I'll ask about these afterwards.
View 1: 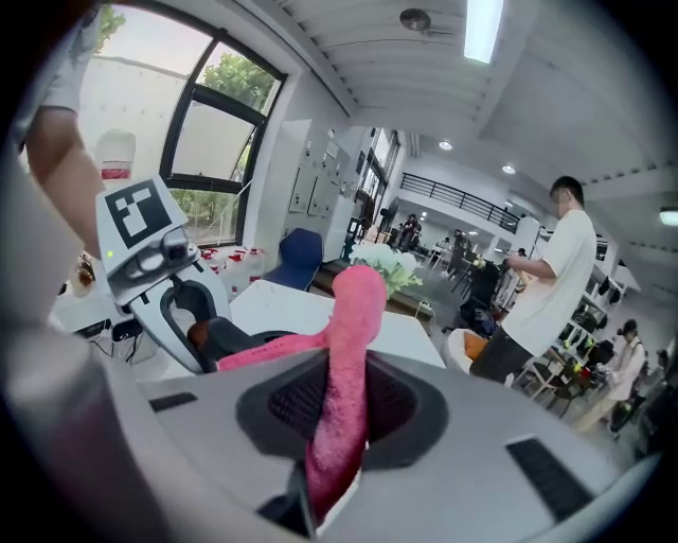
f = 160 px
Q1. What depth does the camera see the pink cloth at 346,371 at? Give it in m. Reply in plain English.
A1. It's 0.09 metres away.

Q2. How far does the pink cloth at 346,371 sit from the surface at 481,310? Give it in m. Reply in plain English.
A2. 2.27 metres or so.

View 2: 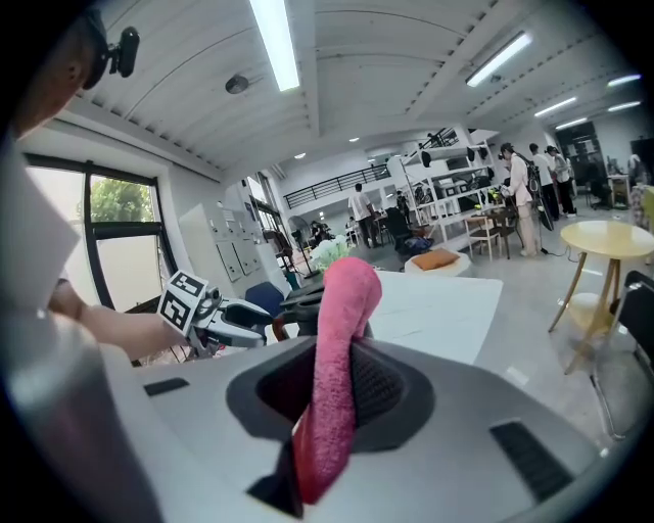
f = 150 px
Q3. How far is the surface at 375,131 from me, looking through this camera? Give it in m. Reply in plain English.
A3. Estimated at 2.30 metres.

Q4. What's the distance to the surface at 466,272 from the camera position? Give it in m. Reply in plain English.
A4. Looks like 1.44 metres.

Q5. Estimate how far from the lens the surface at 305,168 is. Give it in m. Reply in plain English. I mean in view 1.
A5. Maybe 1.37 metres.

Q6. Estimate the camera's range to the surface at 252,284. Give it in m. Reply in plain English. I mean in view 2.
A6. That's 1.83 metres.

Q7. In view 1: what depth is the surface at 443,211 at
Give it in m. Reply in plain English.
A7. That's 4.53 metres.

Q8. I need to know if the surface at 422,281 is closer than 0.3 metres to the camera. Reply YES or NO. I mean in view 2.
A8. NO

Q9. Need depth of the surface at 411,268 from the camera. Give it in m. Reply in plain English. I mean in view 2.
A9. Maybe 1.95 metres.

